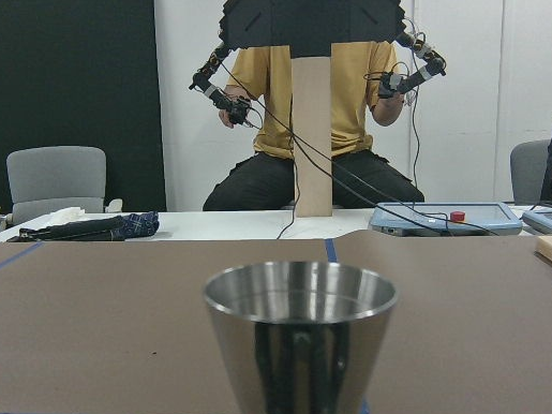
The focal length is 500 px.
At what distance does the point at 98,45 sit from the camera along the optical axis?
233.9cm

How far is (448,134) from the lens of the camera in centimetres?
251.4

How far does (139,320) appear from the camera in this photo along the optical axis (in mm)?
430

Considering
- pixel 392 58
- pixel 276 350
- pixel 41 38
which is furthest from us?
pixel 41 38

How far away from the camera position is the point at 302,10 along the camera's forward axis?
118.6 cm

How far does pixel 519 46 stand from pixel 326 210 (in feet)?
5.697

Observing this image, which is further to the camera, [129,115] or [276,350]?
[129,115]

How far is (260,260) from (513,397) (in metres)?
0.335

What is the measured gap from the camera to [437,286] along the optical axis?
0.489 metres

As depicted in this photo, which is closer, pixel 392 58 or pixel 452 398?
pixel 452 398

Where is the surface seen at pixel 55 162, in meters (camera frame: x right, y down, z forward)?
(-1.024, -0.206, 2.281)

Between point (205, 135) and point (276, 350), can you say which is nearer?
point (276, 350)

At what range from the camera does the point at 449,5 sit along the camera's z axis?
2.393 metres

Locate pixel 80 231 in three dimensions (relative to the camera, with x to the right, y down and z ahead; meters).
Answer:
(-0.393, 0.049, 0.994)

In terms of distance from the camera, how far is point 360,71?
62.59 inches

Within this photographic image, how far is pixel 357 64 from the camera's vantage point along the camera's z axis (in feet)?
5.174

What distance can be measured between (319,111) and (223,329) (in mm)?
1067

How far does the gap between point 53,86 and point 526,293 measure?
2.396m

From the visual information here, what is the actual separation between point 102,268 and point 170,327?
20.0 centimetres

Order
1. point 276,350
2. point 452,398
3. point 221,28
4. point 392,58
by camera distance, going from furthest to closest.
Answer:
point 392,58 > point 221,28 > point 452,398 > point 276,350

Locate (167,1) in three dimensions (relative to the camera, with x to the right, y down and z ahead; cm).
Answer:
(-52.1, -98.9, 238.7)

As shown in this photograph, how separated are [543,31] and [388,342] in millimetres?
2535

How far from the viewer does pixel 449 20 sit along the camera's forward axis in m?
2.407
